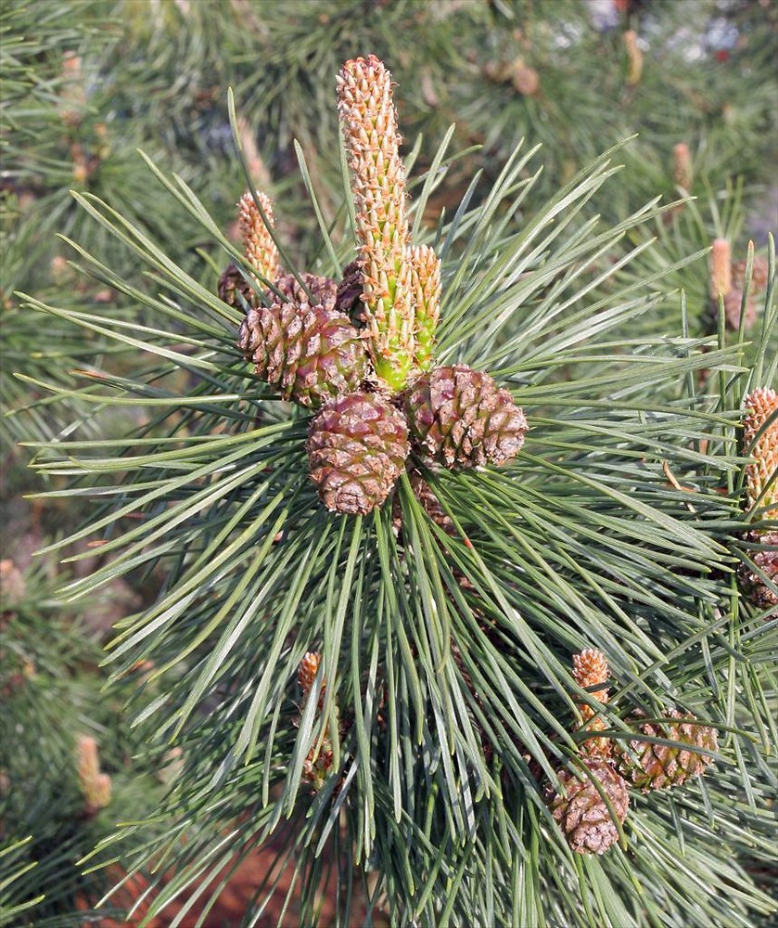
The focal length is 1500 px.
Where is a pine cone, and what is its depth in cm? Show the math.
Pixel: (304, 351)
Edge pixels: (241, 324), (363, 377)
Apparent size = √((363 - 241)² + (377 - 324)²) = 133 px
Physical size ≈ 4.6 cm
Depth = focal length × physical size / apparent size = 1500 × 4.6 / 133 = 51.9 cm
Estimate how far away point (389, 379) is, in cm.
53.7
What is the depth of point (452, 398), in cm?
50.3
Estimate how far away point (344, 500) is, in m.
0.499
